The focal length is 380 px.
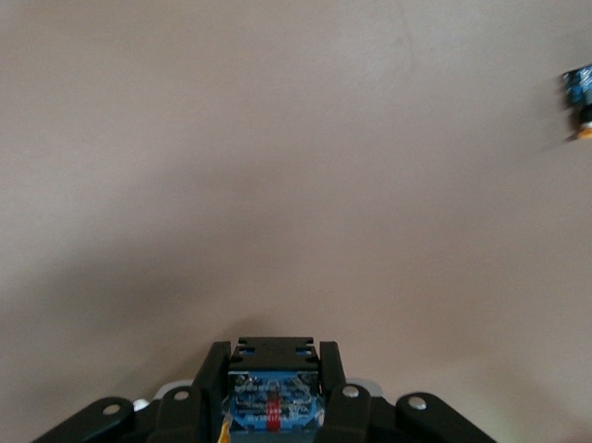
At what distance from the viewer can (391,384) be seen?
20.78 inches

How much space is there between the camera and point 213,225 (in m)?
0.46

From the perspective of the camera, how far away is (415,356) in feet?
1.69

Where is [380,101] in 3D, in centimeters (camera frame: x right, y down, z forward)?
(9.6, -13.6, 42.3)

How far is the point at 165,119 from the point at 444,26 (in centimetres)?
32.4

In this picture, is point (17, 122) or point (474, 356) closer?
point (17, 122)

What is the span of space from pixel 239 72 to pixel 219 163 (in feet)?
0.34

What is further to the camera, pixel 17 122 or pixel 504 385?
pixel 504 385

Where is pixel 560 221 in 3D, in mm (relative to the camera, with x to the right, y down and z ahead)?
(331, 0, 463)

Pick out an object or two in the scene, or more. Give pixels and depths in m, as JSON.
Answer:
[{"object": "small red-capped dark button", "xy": [272, 397], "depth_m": 0.139}]

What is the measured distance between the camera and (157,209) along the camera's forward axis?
0.46 meters

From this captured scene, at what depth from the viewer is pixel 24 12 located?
1.298ft

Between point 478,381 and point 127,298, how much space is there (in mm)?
499

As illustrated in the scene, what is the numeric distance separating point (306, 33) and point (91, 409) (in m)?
0.40

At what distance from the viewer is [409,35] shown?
40.4 cm

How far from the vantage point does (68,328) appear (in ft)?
1.63

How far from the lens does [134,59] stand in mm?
409

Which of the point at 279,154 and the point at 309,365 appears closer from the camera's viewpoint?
the point at 309,365
